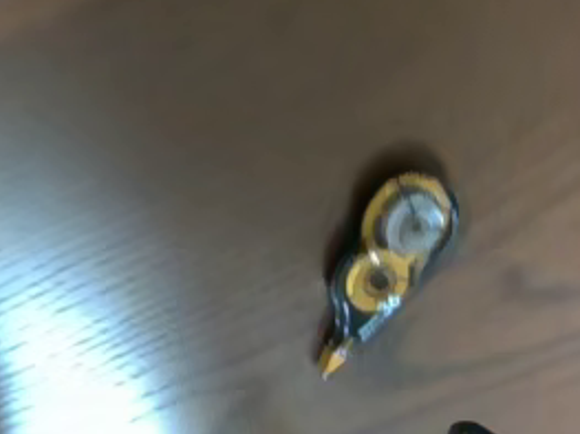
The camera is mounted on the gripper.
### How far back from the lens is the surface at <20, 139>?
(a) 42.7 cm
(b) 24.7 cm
b

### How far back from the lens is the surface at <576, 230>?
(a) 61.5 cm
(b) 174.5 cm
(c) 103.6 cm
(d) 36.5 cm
d

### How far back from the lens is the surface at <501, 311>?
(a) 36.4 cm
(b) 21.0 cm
a

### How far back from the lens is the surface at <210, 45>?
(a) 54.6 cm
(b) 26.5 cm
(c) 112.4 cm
b

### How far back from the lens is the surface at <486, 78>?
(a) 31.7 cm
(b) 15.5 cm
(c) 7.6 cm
a

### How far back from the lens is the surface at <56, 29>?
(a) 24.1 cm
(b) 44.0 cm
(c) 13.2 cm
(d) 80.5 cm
a

